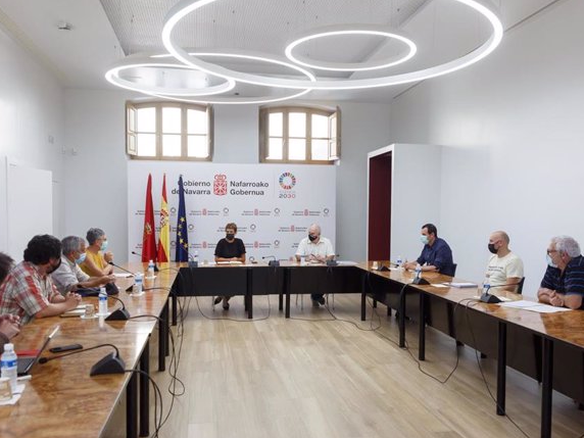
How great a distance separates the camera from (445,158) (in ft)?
22.4

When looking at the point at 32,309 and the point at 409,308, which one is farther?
the point at 409,308

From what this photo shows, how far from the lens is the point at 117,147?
780cm

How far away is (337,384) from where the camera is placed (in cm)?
343

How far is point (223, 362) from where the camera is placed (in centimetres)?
386

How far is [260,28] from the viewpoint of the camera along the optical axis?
5738 millimetres

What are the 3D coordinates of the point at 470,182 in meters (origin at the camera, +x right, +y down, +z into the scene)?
(2.44, -0.50, 6.21)

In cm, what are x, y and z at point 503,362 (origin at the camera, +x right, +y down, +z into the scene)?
(137, 93, 293)

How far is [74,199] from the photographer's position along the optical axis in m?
7.67

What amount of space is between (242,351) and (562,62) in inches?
169

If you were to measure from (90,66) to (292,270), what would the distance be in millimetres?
4324

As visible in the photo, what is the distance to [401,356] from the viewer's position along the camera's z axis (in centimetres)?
415

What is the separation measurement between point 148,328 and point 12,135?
4211 millimetres

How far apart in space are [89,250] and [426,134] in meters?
5.55

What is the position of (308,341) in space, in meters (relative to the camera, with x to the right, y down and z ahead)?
(0.17, 1.27, 4.57)

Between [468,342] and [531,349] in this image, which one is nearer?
[531,349]

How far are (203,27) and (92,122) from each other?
3.22m

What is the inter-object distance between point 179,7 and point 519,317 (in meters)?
3.06

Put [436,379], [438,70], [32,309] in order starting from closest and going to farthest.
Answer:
[32,309], [436,379], [438,70]

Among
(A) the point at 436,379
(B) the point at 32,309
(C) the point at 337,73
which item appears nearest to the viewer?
(B) the point at 32,309

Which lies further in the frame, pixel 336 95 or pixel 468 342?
pixel 336 95

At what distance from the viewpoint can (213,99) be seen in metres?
7.29

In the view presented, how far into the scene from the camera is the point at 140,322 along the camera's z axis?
8.39 ft
